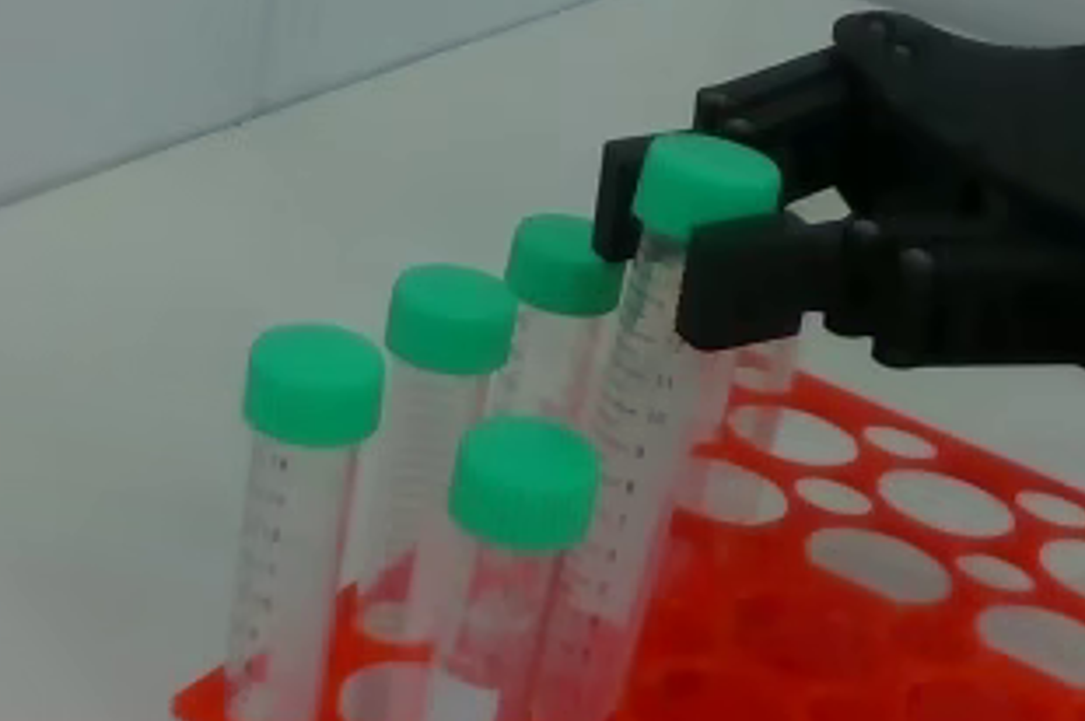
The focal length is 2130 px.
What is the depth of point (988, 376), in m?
0.636
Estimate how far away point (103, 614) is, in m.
0.448
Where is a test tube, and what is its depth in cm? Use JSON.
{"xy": [313, 372], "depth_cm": 30.7}
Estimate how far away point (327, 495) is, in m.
0.316
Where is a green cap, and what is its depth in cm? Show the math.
Pixel: (523, 495)
Edges: (455, 467), (591, 500)
Size in the image = √((591 − 455)² + (500 − 467)²) = 140 px
Actual size ≈ 1.9 cm
Depth = focal length × actual size ÷ size in the image = 2130 × 1.9 ÷ 140 = 28.9 cm
